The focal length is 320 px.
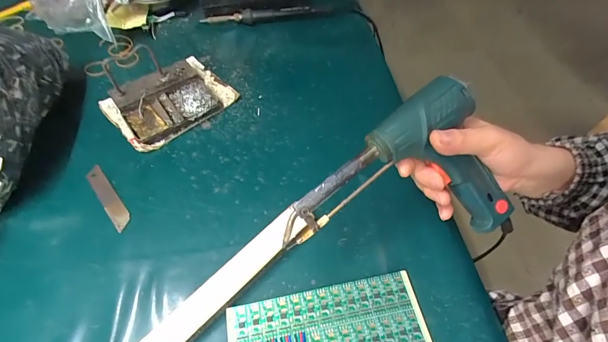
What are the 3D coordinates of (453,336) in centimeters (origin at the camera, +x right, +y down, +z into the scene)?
(12.8, 14.2, 27.7)

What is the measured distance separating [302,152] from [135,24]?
0.35 meters

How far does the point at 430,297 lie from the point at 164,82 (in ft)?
1.33

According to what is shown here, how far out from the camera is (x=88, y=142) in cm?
40.3

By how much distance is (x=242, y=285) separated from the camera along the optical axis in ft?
0.95

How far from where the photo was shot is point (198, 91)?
1.459ft

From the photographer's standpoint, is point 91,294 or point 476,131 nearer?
point 476,131

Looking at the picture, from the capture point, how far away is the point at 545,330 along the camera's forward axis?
28.0 centimetres

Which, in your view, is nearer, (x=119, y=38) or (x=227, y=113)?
(x=227, y=113)

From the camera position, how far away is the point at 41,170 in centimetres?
39.4

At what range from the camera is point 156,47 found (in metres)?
0.52

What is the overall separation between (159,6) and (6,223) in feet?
1.27

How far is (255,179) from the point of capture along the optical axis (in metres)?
0.37

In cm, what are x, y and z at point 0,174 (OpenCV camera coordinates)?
(-30.3, 0.3, 32.2)

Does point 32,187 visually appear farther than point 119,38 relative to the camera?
No

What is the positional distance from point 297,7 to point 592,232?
48.0 centimetres

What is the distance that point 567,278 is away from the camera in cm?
24.0

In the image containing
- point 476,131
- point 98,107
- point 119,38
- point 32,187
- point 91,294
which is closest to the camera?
point 476,131

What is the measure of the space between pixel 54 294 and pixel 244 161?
0.725ft

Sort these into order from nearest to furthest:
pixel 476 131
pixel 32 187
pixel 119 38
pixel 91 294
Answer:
1. pixel 476 131
2. pixel 91 294
3. pixel 32 187
4. pixel 119 38

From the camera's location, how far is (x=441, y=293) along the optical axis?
11.72 inches

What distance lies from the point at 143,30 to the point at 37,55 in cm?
16.2

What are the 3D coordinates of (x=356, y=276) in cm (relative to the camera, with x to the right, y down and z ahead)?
(5.1, 10.2, 31.2)
